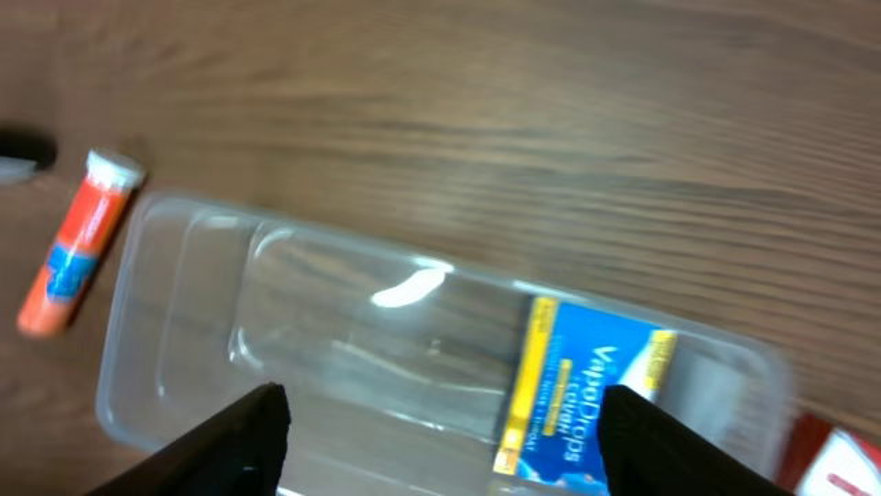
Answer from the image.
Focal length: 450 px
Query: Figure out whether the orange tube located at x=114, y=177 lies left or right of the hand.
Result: left
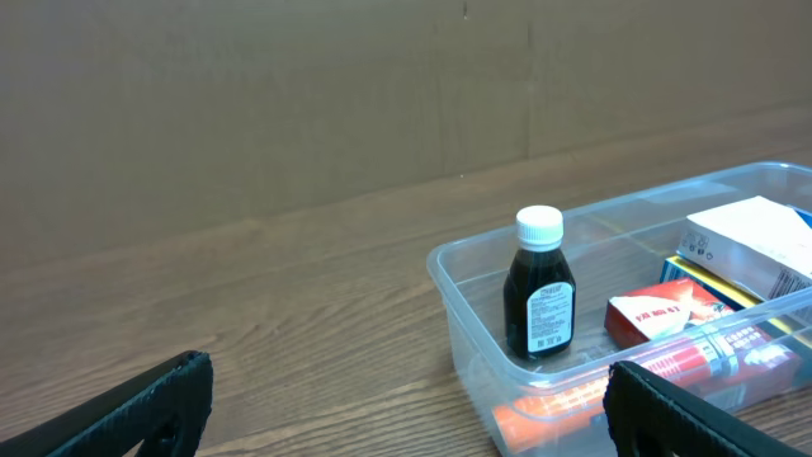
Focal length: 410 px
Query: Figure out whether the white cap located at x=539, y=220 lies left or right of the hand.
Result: right
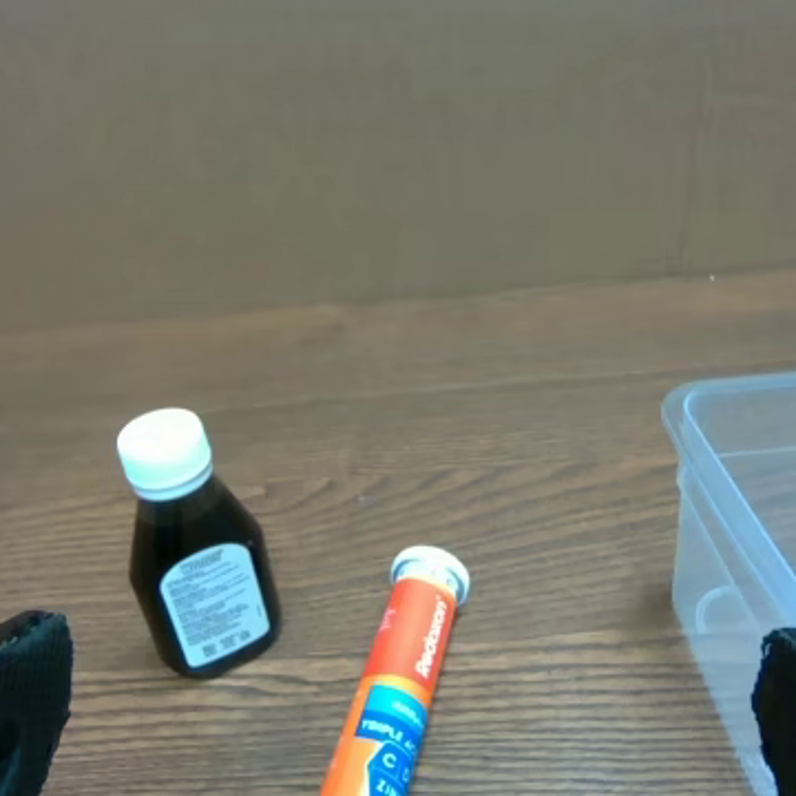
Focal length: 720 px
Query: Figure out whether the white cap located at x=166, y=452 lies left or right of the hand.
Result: left
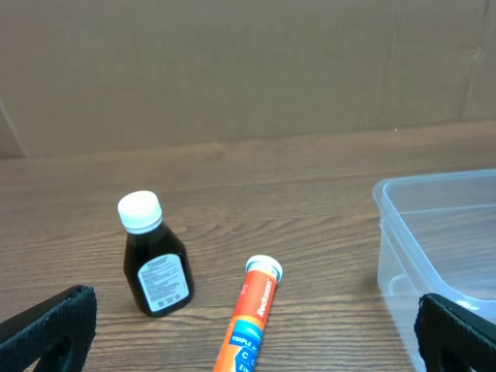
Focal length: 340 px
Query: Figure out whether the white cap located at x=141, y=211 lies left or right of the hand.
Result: left
